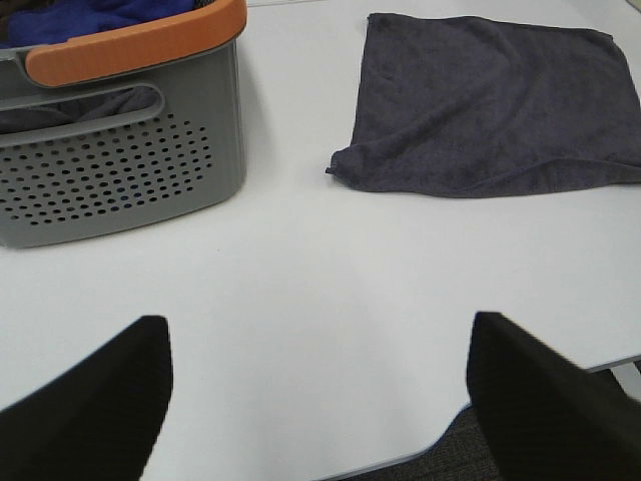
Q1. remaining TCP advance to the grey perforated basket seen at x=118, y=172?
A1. 270 millimetres

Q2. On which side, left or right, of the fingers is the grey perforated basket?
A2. left

